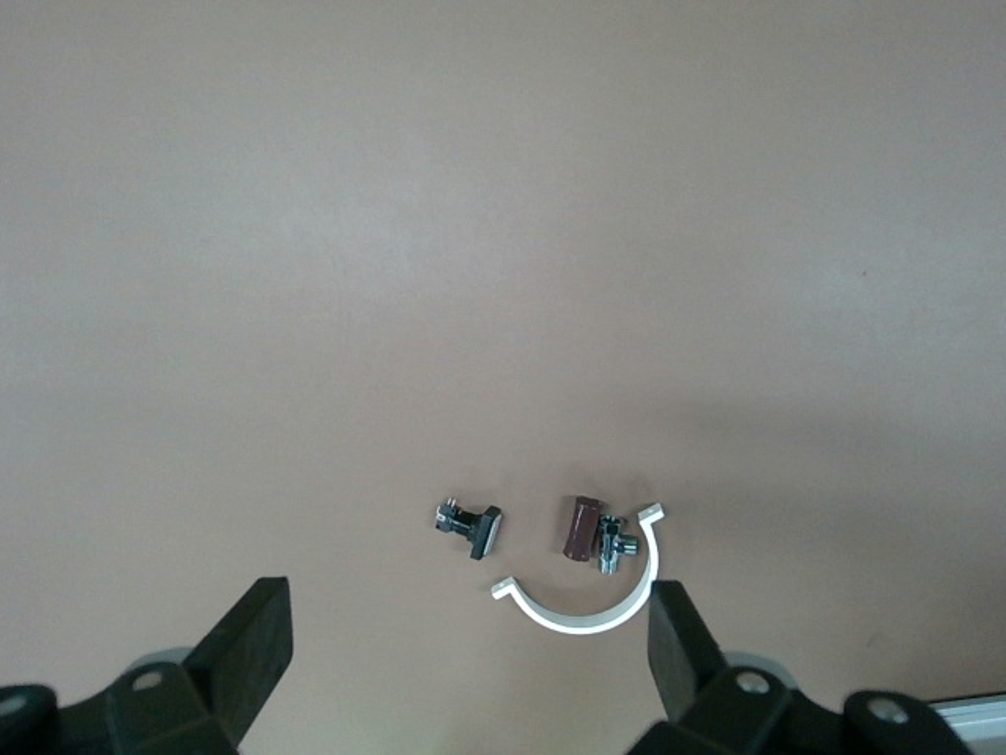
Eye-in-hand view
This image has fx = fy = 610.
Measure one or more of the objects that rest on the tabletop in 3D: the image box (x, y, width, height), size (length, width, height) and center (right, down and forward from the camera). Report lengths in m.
- dark brown block: [563, 497, 41, 65]; [0.062, 0.027, 0.026]; [0.082, 0.154, 0.627] m
- black metal connector: [597, 516, 41, 58]; [0.058, 0.037, 0.021]; [0.117, 0.171, 0.630] m
- black metal connector: [435, 499, 68, 61]; [0.067, 0.047, 0.027]; [-0.037, 0.157, 0.636] m

